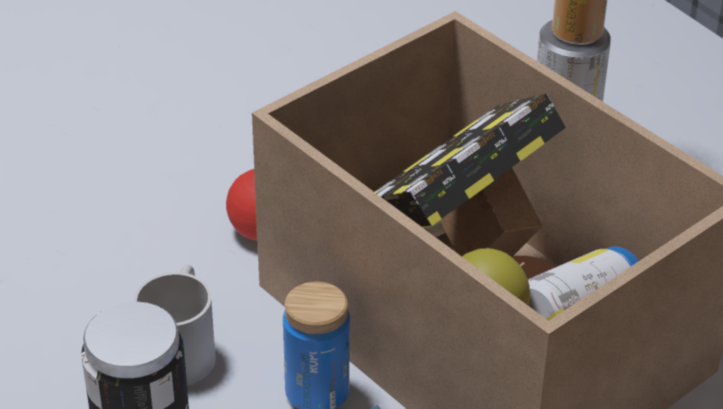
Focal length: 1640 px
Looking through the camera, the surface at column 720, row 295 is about 1.5 meters away.
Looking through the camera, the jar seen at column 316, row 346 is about 1.5 meters away.
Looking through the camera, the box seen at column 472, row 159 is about 1.5 meters away.
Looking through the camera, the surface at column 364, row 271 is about 1.5 meters away.
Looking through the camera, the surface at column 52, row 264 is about 1.7 meters away.
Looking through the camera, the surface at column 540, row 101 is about 1.5 meters away.
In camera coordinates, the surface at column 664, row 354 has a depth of 1.5 meters.
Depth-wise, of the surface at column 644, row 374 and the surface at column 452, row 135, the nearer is the surface at column 644, row 374.
